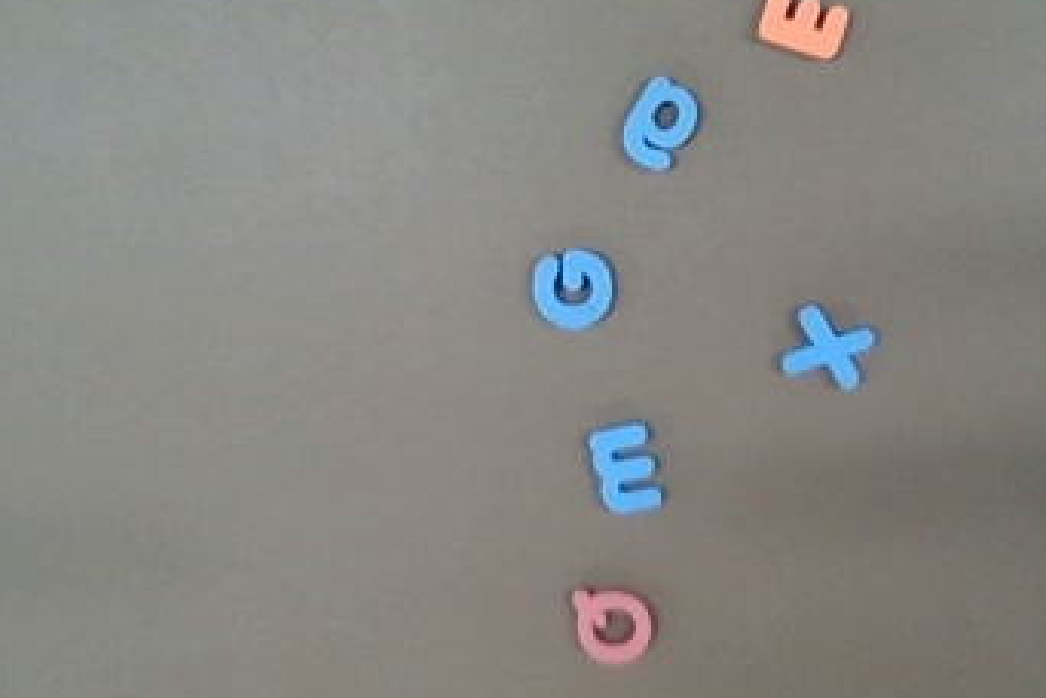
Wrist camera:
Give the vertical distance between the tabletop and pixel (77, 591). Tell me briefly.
Measured up from the tabletop, pixel (77, 591) is at 0.0 centimetres.
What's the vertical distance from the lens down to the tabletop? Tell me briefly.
The camera is 48.9 centimetres above the tabletop.
